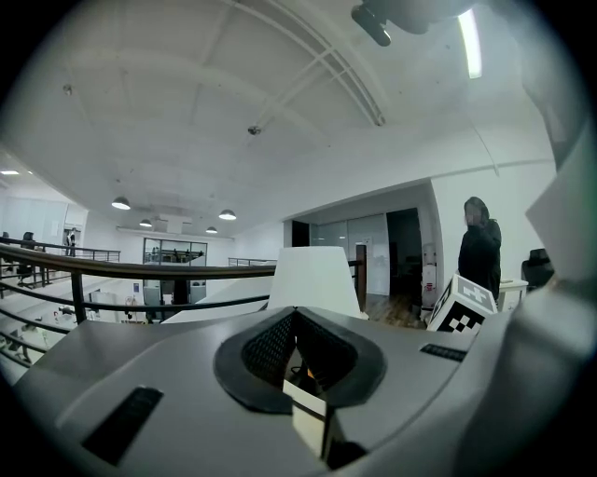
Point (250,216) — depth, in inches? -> 208.7 inches
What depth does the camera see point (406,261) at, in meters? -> 3.497 meters
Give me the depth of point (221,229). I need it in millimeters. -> 6266 millimeters
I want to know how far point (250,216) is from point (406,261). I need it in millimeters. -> 5537 millimeters
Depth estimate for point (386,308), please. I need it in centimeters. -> 247.1 centimeters
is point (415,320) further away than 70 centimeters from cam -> Yes
